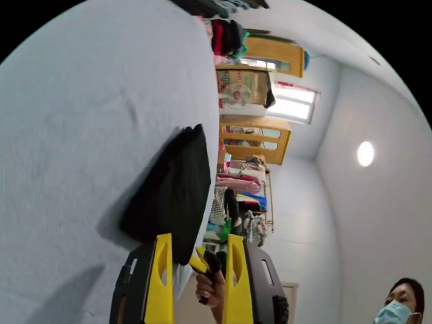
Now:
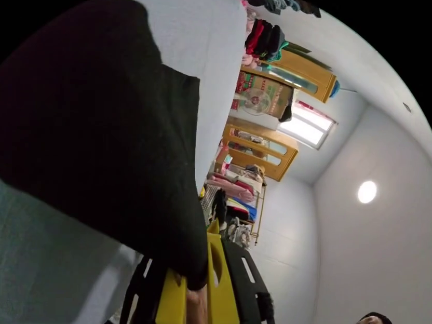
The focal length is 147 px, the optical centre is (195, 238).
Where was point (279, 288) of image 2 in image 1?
[303, 268]
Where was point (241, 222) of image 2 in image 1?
[254, 214]
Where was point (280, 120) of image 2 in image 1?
[265, 106]
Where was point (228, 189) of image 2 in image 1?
[234, 185]
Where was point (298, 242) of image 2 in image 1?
[313, 220]
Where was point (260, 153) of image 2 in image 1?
[256, 143]
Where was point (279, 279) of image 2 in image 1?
[302, 260]
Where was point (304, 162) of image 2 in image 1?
[299, 139]
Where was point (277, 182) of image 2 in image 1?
[279, 166]
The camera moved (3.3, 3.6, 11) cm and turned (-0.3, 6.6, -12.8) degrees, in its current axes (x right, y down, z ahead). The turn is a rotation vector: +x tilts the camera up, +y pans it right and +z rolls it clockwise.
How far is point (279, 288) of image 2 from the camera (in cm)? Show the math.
Match in image 1: (303, 268)
Lens distortion: too large to triangulate
Depth ≈ 213.0 cm
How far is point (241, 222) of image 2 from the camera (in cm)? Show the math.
Match in image 1: (254, 214)
Lens distortion: small
With the camera's turn undone = (254, 214) rotated by (0.3, -6.6, 12.8) degrees = (239, 225)
Parallax in y = 225 − 222 = 3 px, too small to triangulate
Depth ≈ 222.1 cm
